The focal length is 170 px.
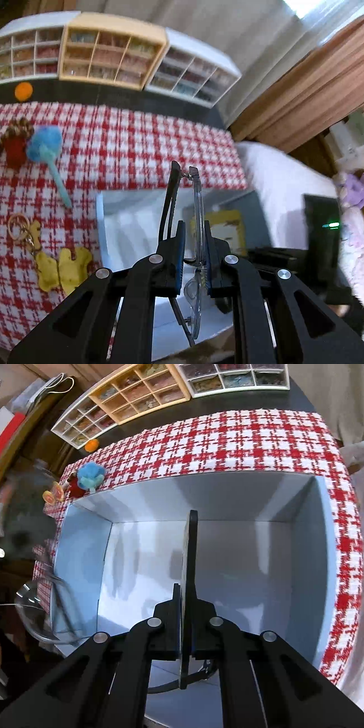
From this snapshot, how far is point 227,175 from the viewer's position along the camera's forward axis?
0.323 meters

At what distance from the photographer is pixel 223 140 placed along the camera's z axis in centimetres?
36.5

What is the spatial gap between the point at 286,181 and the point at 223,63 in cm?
44.7

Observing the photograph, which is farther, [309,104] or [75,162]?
[309,104]

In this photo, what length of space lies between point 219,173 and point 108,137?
0.203 m

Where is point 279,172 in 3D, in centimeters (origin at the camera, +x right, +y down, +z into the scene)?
(33.6, -3.2, 52.5)

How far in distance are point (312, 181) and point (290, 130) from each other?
0.703 m

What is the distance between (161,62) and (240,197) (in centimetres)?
28.1

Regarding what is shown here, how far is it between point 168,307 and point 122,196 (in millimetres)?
148

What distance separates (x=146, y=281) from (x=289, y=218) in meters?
0.528

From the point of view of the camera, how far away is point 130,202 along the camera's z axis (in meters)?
0.176

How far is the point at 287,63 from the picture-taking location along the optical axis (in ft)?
2.165

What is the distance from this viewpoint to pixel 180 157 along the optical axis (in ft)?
0.928

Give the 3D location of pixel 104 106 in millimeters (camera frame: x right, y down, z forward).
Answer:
(-132, -125, 249)

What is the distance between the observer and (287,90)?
79.4 cm

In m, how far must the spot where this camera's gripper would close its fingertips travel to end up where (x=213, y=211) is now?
0.127

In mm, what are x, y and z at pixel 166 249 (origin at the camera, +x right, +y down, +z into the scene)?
(-9, 37, 89)

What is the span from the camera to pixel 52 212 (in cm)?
15.6

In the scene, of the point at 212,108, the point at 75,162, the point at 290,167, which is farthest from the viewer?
the point at 290,167

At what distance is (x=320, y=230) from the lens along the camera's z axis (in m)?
0.102

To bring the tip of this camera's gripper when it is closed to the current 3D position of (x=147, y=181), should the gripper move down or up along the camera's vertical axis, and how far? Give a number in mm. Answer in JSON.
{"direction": "up", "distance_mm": 37}

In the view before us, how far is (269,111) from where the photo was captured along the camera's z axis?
0.953 meters

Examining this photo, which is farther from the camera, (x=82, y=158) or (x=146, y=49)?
(x=146, y=49)

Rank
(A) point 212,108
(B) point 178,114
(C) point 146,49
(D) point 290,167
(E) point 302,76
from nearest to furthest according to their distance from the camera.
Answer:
1. (C) point 146,49
2. (B) point 178,114
3. (A) point 212,108
4. (D) point 290,167
5. (E) point 302,76

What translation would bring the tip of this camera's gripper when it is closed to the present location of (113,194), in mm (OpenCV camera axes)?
(-70, -25, 17)

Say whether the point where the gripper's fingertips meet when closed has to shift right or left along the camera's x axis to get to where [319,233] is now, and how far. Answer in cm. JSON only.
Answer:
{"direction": "right", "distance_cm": 10.3}

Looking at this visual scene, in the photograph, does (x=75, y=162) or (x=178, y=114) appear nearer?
(x=75, y=162)
